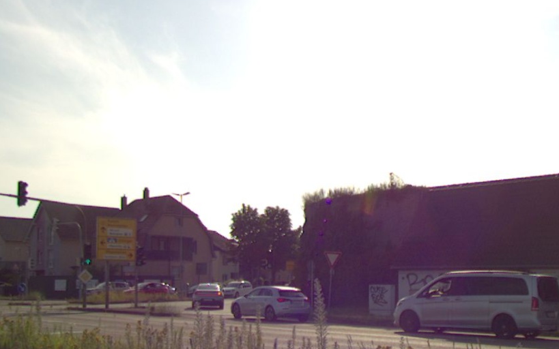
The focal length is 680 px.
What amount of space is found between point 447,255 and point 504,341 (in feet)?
43.4

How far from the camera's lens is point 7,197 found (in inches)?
1310

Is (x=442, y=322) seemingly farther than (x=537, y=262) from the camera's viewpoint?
No

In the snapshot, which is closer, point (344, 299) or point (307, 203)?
point (344, 299)

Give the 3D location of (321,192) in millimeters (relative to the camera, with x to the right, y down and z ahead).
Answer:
(2573, 1111, 40910)

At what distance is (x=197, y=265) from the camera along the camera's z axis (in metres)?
75.2

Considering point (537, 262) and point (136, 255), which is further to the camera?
point (136, 255)

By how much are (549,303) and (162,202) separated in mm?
61212

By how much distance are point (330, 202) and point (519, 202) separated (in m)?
12.0

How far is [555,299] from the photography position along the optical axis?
1828cm

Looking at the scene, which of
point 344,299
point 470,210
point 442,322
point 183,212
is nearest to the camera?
point 442,322

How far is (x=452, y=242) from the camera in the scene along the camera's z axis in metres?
32.0

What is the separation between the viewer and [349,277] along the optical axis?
37.5 m

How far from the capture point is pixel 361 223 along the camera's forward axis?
38.2 metres

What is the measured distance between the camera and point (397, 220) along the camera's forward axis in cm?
3658

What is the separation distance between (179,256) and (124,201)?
44.2ft

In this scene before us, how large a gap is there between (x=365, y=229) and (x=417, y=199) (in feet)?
11.7

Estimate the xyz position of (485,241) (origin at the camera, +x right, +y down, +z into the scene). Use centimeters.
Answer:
(949, 301, 3080)

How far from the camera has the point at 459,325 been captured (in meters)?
19.5

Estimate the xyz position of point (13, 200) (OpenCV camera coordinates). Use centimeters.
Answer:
(-1282, 126, 3349)

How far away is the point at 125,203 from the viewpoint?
80269 mm

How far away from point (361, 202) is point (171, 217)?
38.3 metres

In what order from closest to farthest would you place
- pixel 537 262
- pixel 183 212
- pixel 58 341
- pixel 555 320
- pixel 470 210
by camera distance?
pixel 58 341, pixel 555 320, pixel 537 262, pixel 470 210, pixel 183 212
